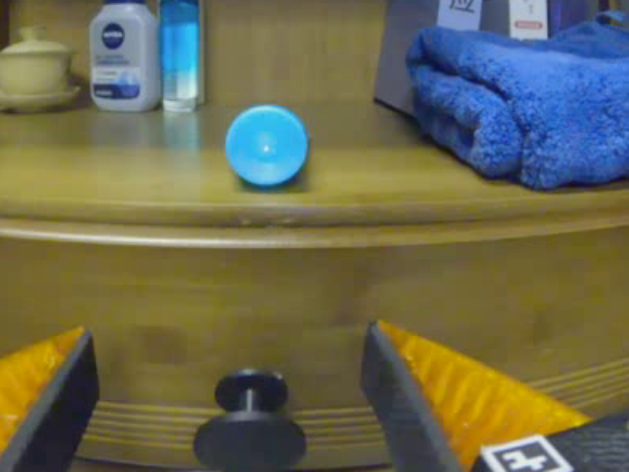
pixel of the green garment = not found
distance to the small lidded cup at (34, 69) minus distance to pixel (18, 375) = 26.5 centimetres
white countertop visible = N
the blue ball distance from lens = 19.3 centimetres
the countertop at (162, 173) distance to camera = 22.0 centimetres
